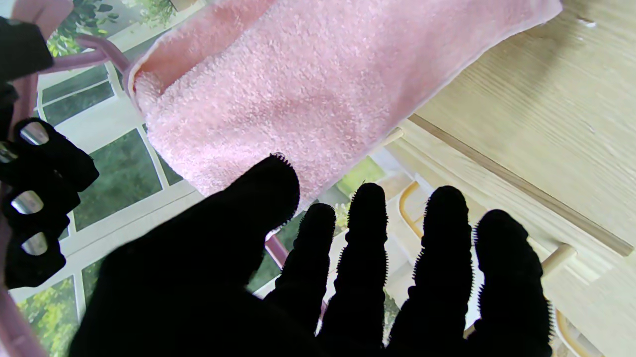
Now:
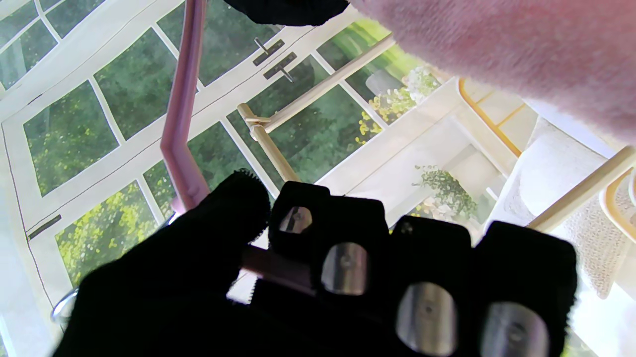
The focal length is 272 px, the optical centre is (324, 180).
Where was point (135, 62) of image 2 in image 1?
[112, 156]
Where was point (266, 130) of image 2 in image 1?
hidden
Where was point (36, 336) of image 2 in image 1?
out of view
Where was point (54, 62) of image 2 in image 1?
hidden
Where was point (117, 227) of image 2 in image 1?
[33, 328]
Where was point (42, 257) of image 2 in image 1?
out of view
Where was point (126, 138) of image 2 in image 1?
[78, 228]
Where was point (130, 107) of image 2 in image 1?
[92, 198]
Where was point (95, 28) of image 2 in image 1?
[84, 123]
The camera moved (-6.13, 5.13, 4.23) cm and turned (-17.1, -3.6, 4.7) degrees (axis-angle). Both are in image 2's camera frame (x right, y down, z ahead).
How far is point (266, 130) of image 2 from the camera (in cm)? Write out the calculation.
Match in image 1: hidden, so can't triangulate
Depth ≈ 36.1 cm
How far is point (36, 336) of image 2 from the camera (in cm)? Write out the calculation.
Match in image 1: out of view, so can't triangulate
Depth ≈ 42.0 cm
